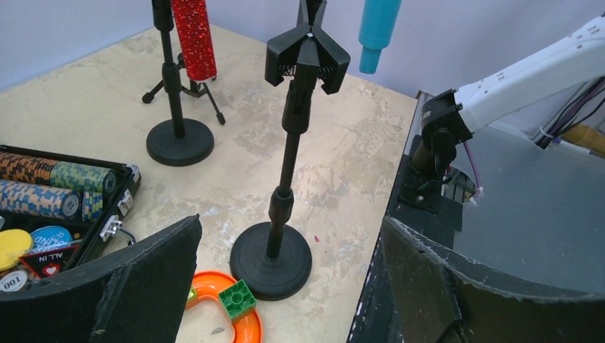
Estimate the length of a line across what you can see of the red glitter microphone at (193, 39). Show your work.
Physical size ≈ 3.7 cm
Edge pixels: (179, 42), (210, 36)
Apparent size = √((210 − 179)² + (42 − 36)²) = 32 px
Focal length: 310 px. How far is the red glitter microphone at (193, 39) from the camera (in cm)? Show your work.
Depth = focal length × physical size / apparent size = 310 × 3.7 / 32 = 35.8 cm
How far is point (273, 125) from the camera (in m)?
0.61
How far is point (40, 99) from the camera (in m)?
0.55
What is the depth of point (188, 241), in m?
0.13
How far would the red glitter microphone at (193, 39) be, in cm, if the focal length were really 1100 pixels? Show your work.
Depth = focal length × physical size / apparent size = 1100 × 3.7 / 32 = 127.2 cm
